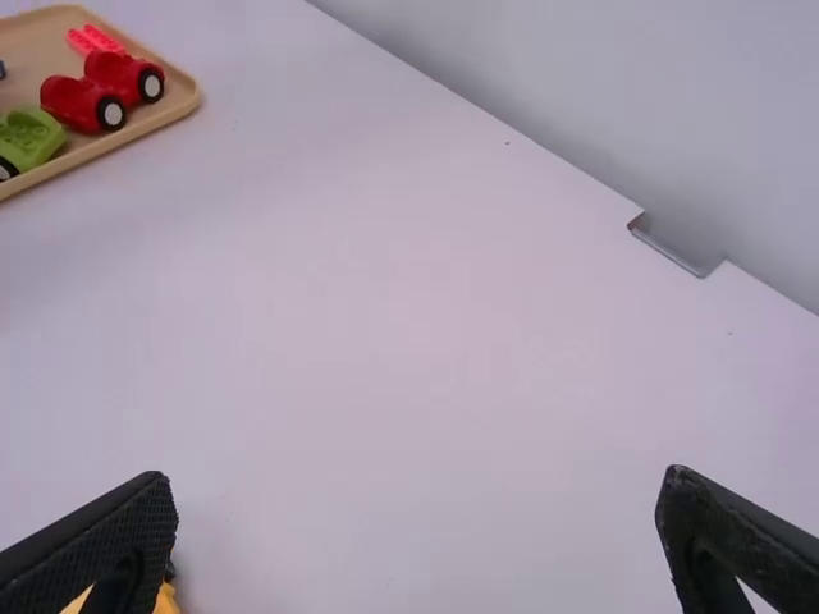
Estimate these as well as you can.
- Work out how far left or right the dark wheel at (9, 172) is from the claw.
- Left 11.7 in
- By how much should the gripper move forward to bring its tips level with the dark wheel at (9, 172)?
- Approximately 11.9 in
